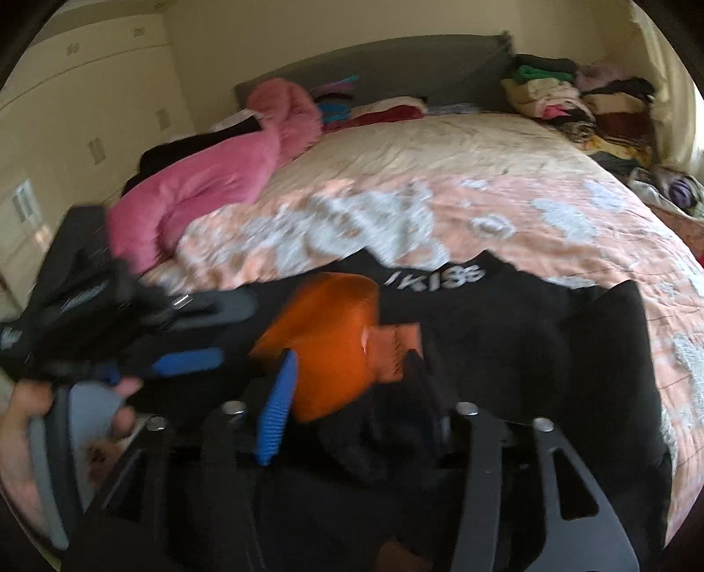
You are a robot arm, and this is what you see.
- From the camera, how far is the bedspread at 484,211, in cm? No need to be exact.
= 34
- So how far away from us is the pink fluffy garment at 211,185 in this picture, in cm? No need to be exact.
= 55
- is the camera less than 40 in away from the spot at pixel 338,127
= no
